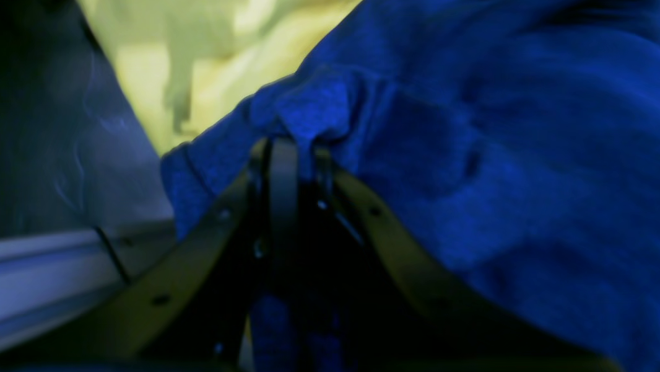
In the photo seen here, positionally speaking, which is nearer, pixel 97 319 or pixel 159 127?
pixel 97 319

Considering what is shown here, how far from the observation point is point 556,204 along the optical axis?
11.6cm

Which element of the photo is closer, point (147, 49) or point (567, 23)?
point (567, 23)

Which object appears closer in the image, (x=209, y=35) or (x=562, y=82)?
(x=562, y=82)

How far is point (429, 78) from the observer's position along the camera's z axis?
0.422 ft

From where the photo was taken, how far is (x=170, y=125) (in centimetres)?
20.1

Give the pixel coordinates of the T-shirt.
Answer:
(511, 142)

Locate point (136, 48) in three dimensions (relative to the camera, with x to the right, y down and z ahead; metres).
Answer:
(-0.122, -0.086, 0.207)

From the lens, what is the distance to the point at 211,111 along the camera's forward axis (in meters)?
0.19

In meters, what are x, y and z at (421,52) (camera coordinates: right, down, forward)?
(0.035, -0.051, 0.130)

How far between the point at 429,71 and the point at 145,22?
0.591 feet

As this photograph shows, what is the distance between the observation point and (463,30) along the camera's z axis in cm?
12.7

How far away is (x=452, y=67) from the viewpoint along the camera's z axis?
0.13m

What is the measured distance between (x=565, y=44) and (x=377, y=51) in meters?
0.07

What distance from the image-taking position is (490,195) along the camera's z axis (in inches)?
4.57

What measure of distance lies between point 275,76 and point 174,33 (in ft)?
0.24

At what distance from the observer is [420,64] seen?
13.0 cm

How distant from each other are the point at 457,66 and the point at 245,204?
9.4 centimetres
